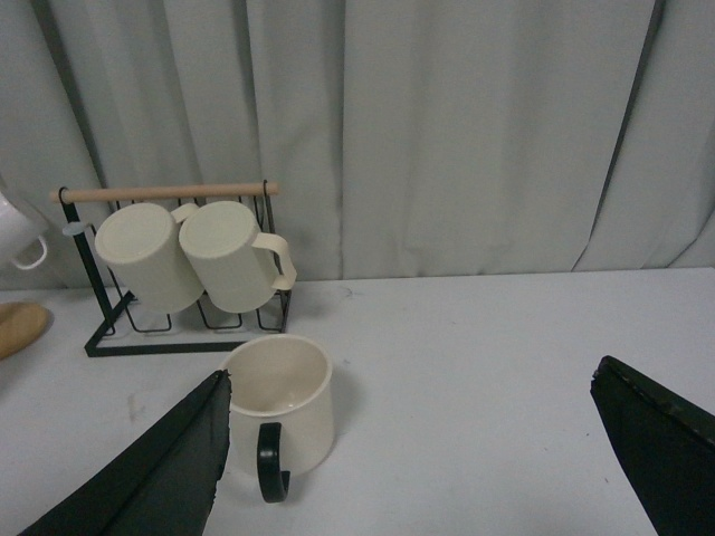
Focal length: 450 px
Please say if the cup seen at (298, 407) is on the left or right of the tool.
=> left
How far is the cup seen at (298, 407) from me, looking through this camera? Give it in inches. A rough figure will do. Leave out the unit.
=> 13
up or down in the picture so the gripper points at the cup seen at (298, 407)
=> down
